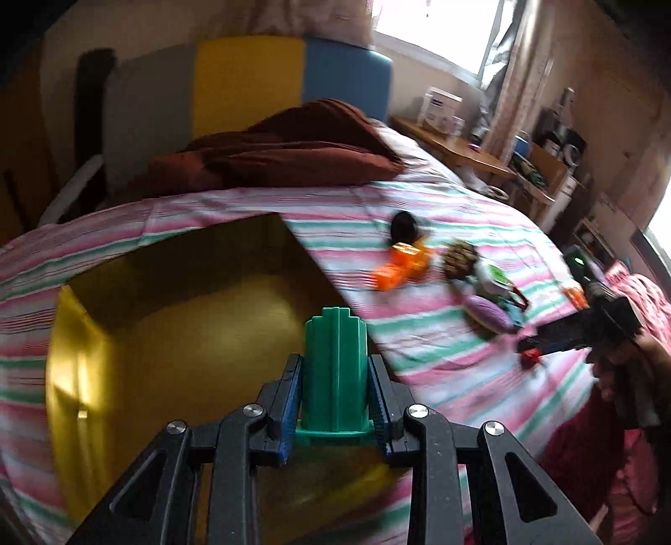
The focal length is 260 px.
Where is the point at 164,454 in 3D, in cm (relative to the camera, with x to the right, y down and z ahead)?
(-4.8, 4.6, 5.1)

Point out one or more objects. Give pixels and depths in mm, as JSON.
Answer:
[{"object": "green plastic block", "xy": [336, 372], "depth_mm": 104}, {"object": "bed", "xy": [439, 356], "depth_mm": 255}, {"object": "open yellow box", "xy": [175, 335], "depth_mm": 215}]

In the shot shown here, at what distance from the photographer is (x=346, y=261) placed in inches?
12.73

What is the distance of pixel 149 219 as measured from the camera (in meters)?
0.312

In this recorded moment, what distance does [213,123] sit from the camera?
66.4 centimetres

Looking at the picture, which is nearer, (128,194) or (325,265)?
(325,265)

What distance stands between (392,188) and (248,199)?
293 millimetres

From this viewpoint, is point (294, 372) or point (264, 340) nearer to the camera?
point (294, 372)

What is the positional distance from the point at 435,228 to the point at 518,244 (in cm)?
25.9

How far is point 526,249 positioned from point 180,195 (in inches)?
28.90

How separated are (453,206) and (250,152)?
43.3 centimetres

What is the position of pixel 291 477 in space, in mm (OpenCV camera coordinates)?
(-32, 141, 159)

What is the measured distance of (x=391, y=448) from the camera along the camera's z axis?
6.3 centimetres

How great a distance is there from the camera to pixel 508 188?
1398 millimetres

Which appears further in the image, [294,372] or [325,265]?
[325,265]

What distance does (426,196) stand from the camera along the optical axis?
1.671 feet

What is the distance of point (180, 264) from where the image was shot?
250mm

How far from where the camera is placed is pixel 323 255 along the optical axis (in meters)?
0.321
